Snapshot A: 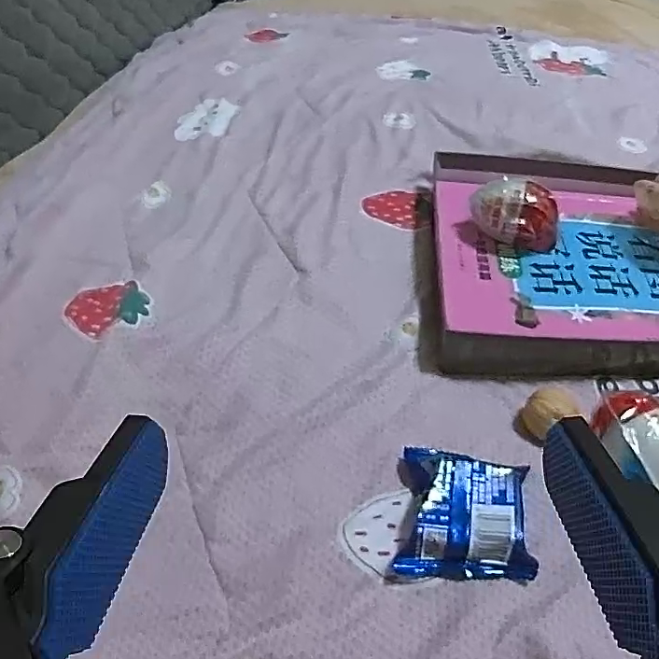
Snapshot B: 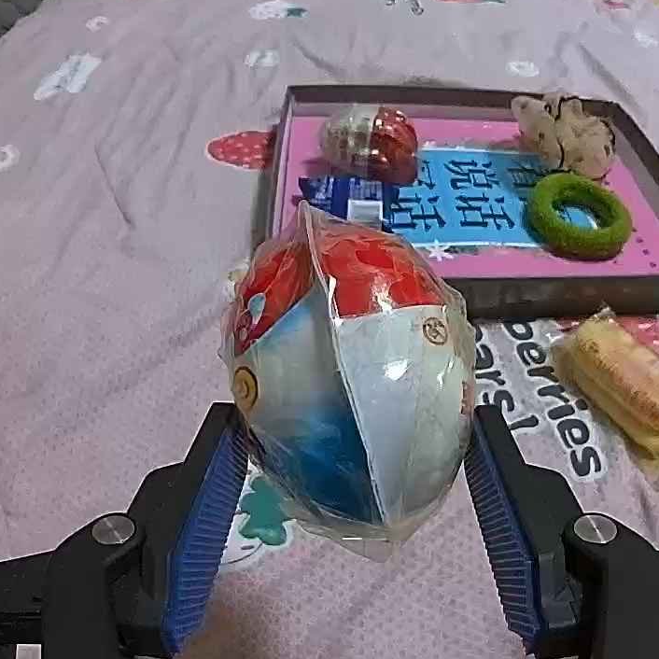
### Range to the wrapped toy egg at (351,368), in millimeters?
Roughly 98 millimetres.

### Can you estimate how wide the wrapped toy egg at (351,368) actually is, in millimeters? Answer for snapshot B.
The wrapped toy egg at (351,368): about 52 millimetres.

